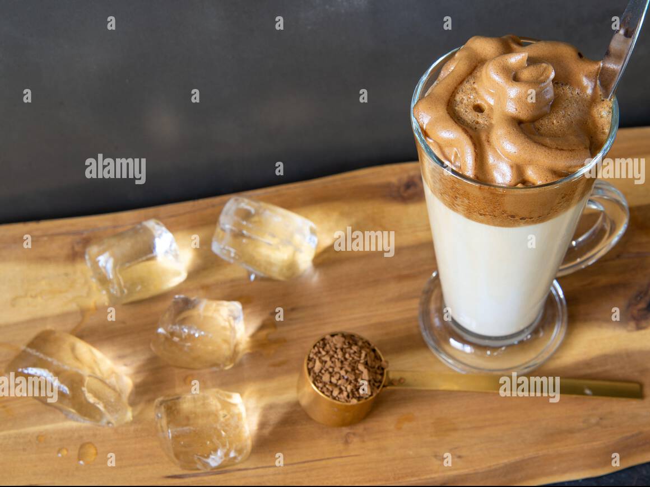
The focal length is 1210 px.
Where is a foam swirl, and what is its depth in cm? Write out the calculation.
Pixel: (515, 111)
Opposite edges: (414, 113), (608, 108)
Apparent span = √((608 - 414)² + (113 - 108)²) = 194 px
Actual span ≈ 7.3 cm
Distance from the camera = focal length × actual span / apparent span = 1210 × 7.3 / 194 = 45.5 cm
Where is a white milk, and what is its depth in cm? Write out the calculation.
Pixel: (497, 266)
Opposite edges: (437, 266), (557, 266)
Apparent span = 557 - 437 = 120 px
Actual span ≈ 5.1 cm
Distance from the camera = focal length × actual span / apparent span = 1210 × 5.1 / 120 = 51.4 cm
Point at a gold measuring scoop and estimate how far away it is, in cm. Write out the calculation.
Pixel: (437, 383)
Opposite edges: (300, 395), (638, 383)
Apparent span = √((638 - 300)² + (395 - 383)²) = 338 px
Actual span ≈ 15.7 cm
Distance from the camera = focal length × actual span / apparent span = 1210 × 15.7 / 338 = 56.2 cm
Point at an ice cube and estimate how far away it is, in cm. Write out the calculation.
Pixel: (77, 378)
Opposite edges: (27, 344), (130, 414)
Apparent span = √((130 - 27)² + (414 - 344)²) = 125 px
Actual span ≈ 5.7 cm
Distance from the camera = focal length × actual span / apparent span = 1210 × 5.7 / 125 = 55.2 cm
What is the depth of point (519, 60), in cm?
45.5
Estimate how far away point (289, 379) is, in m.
0.570
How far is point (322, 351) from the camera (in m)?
0.542
